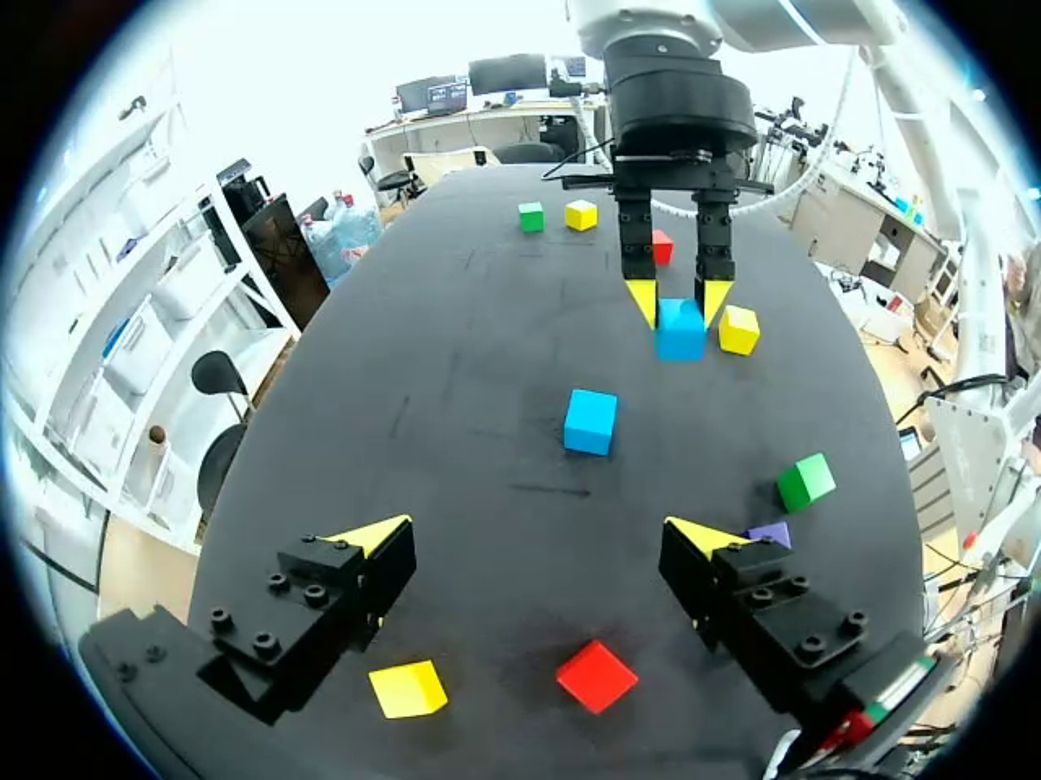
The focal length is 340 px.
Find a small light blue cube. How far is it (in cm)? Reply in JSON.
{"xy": [591, 410], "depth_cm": 21.8}
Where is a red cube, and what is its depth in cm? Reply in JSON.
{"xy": [594, 675], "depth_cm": 12.7}
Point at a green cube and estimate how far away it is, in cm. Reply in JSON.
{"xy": [807, 480], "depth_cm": 17.2}
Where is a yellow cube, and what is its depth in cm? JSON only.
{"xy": [739, 325], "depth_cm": 25.4}
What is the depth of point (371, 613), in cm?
6.9
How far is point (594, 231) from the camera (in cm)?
40.9
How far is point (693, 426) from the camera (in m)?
0.24
